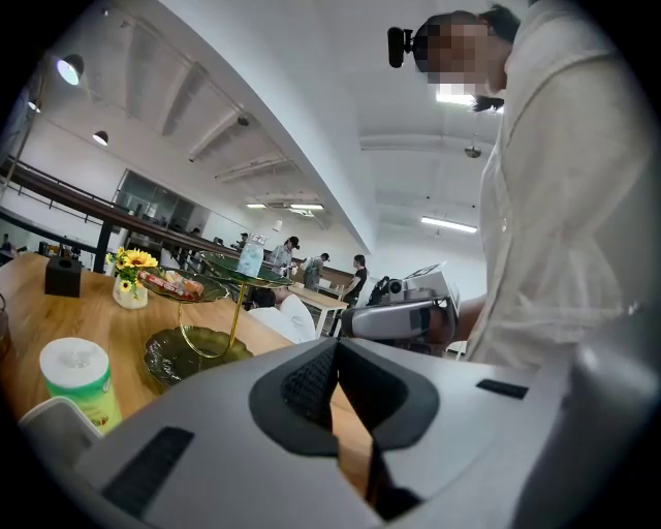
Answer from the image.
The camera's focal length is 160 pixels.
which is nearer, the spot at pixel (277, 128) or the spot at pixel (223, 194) The spot at pixel (277, 128), I think.
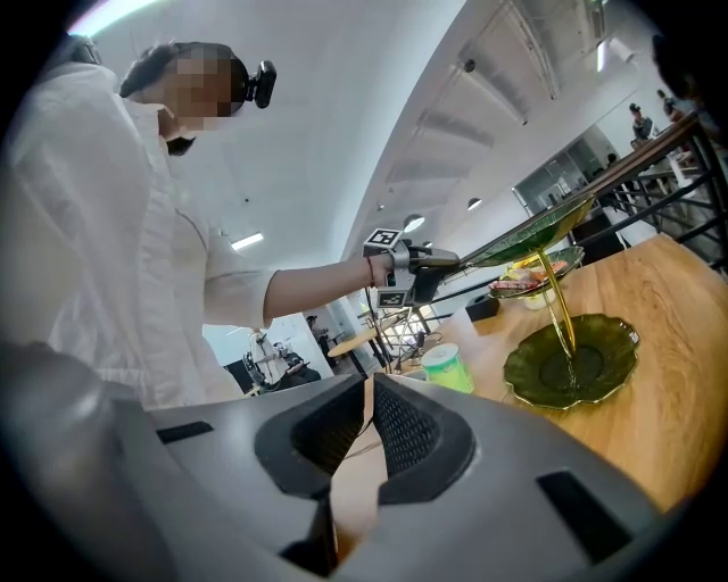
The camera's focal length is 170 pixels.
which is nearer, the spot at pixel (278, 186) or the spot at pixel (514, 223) The spot at pixel (278, 186), I think.
